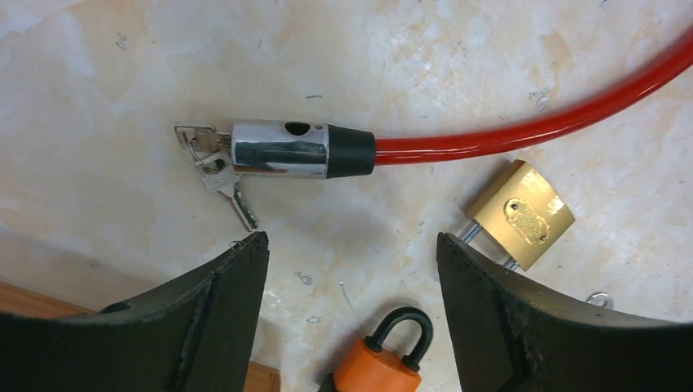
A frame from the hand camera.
(1) width of the chrome cylinder at (280, 149)? [millimeters] A rough figure will do. Digits only.
Solution: 22
(2) From this vantage point, how far off is the padlock at (373, 371)? [millimeters] A rough figure will do. Digits only.
Solution: 182
(3) In the real world, how long is the chrome cylinder at (280, 149)? [millimeters] A rough figure will do. Digits only.
Solution: 39
